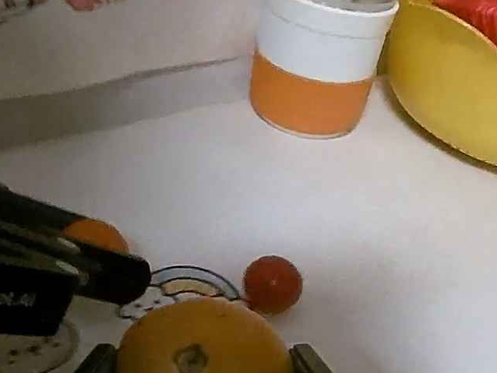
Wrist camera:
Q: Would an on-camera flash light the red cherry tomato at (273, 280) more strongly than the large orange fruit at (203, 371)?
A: No.
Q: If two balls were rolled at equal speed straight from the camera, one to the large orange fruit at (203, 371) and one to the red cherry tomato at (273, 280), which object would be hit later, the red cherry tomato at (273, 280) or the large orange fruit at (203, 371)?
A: The red cherry tomato.
